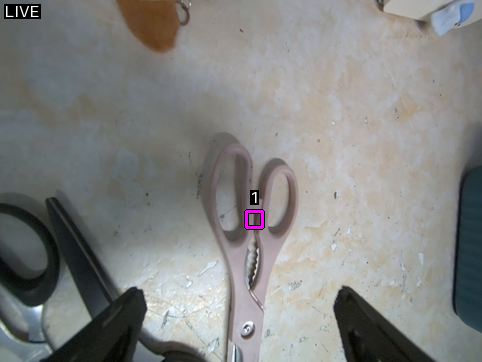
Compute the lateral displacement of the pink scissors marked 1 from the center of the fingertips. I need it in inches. 0.3 in right.
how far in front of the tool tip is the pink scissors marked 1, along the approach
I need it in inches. 2.5 in.
